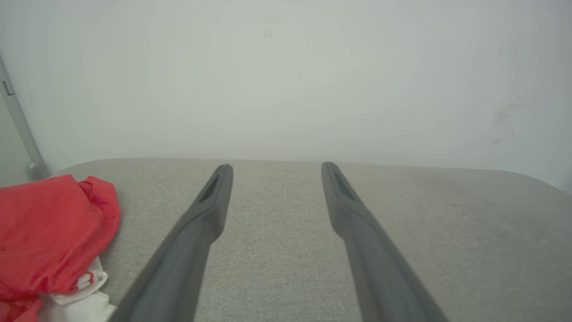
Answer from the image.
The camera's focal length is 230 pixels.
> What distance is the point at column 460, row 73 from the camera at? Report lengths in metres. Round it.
0.59 m
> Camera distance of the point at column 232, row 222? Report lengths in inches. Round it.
12 in
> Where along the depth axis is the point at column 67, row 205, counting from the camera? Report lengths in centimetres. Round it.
25 cm
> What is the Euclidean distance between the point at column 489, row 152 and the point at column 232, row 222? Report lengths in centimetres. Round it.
85 cm
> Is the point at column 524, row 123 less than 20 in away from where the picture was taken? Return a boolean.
false
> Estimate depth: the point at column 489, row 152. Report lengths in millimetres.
706 mm
